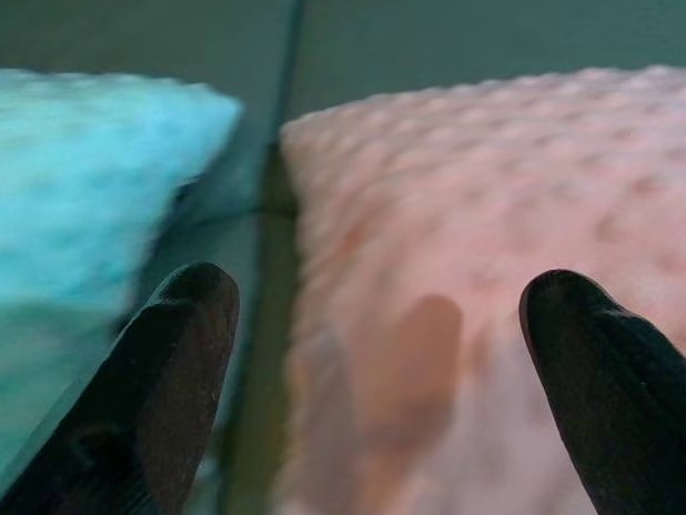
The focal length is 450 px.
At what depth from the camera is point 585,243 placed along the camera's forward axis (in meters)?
0.144

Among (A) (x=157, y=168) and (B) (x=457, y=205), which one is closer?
(B) (x=457, y=205)

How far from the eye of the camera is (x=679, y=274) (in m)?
0.130

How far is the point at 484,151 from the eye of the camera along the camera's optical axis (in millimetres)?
188

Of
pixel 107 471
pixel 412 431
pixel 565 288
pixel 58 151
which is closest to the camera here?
pixel 107 471

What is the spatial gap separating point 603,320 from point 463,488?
0.070 m

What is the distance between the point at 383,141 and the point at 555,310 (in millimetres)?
147

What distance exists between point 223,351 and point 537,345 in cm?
6.7

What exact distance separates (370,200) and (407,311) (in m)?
0.059

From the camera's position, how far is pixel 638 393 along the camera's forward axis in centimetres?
6.5

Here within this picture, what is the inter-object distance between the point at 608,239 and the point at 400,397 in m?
0.084

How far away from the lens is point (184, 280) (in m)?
0.091

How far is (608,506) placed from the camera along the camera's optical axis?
0.072 metres

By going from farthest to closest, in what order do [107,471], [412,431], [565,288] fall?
[412,431], [565,288], [107,471]

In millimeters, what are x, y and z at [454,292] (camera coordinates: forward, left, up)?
(142, -35, -11)

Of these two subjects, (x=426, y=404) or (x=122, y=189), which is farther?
(x=122, y=189)

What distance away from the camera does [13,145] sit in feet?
0.606

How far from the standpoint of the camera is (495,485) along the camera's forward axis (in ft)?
0.382

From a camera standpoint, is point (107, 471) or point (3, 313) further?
point (3, 313)

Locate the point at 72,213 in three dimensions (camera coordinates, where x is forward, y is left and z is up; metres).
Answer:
(0.196, 0.117, 0.019)

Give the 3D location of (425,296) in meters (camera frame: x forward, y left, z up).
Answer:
(0.144, -0.027, -0.013)

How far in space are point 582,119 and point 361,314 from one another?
135 mm

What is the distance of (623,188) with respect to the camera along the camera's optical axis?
0.510 ft
